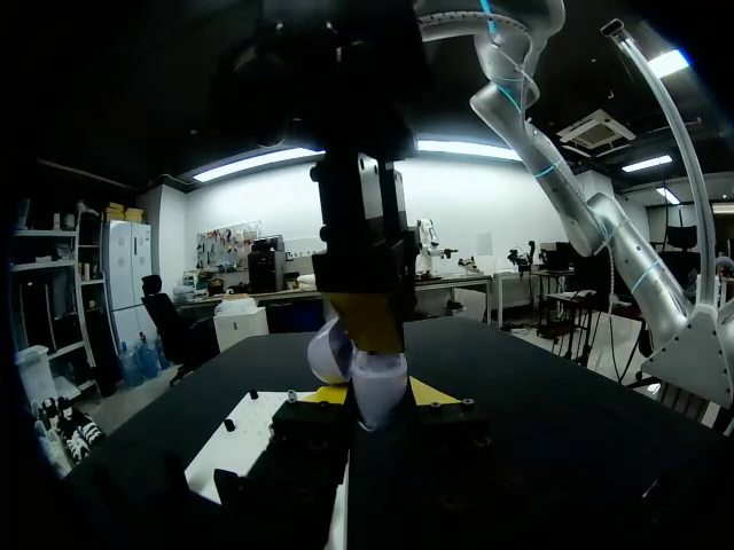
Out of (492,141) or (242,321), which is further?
(492,141)

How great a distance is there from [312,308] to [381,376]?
2777mm

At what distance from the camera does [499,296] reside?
2.809 metres

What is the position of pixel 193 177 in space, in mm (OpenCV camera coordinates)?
(-2666, -1566, 2324)

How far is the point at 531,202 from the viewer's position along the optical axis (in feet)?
10.549

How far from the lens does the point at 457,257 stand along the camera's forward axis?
9.432 feet

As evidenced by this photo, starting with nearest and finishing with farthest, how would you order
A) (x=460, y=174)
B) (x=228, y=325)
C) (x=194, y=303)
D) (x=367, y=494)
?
(x=367, y=494) → (x=228, y=325) → (x=194, y=303) → (x=460, y=174)

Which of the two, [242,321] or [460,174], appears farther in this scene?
[460,174]

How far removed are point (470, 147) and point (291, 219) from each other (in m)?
2.626

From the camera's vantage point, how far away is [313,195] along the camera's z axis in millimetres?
2996

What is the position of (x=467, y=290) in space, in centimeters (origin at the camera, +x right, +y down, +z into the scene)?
(112.0, 2.2, 312.7)

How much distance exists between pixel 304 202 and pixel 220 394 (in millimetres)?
3116

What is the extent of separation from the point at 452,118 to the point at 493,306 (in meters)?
2.672

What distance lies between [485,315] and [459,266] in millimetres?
700

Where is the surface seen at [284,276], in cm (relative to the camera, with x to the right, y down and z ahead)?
(-117.7, -14.4, 271.6)

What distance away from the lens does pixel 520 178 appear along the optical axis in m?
3.195

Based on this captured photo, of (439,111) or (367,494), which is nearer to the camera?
(367,494)

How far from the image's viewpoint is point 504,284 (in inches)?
129.03

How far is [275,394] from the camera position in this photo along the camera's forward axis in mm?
295

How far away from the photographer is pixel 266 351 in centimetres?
51.4

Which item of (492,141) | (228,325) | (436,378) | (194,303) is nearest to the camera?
(436,378)

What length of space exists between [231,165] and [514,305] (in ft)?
14.726

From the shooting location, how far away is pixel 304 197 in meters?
2.989
